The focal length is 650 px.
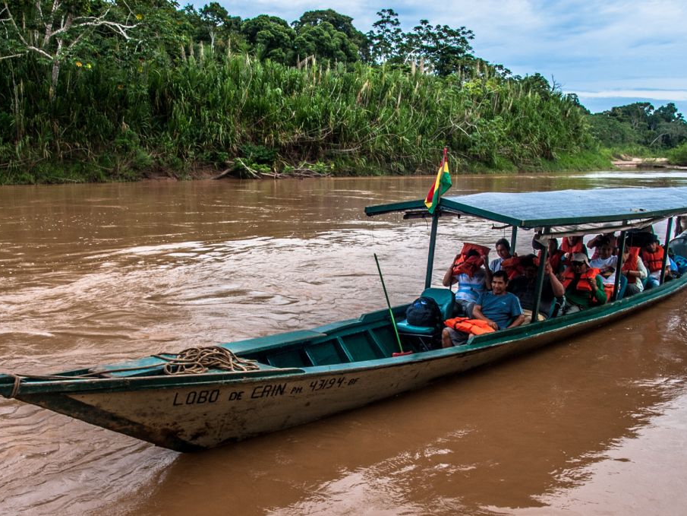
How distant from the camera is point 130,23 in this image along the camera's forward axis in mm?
18293

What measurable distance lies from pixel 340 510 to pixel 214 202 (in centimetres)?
1295

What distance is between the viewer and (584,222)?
19.0 ft

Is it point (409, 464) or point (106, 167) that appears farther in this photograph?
point (106, 167)

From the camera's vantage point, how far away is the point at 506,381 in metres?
5.36

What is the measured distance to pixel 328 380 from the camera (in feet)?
13.1

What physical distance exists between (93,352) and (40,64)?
1557cm

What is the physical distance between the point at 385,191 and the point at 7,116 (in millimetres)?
10844

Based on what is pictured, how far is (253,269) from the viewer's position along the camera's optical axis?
898 cm

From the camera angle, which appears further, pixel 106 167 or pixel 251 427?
pixel 106 167

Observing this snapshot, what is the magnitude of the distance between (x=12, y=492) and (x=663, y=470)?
12.4ft

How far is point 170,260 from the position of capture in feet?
30.7

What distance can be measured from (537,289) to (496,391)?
1.13m

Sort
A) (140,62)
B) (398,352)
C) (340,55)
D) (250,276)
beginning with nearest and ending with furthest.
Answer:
(398,352) → (250,276) → (140,62) → (340,55)

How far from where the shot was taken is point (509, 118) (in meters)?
29.8

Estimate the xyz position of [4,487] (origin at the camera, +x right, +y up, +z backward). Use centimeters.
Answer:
(-184, -124, -351)

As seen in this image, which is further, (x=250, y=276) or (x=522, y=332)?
(x=250, y=276)

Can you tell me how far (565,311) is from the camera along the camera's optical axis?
6.44 meters

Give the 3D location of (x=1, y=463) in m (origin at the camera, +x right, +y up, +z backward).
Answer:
(-1.97, -1.19, -3.74)

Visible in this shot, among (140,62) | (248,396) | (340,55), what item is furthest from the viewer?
(340,55)

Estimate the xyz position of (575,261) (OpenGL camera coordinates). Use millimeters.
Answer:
(2365, -38, -6611)

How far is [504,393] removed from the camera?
511 cm

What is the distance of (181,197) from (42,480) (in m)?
13.4
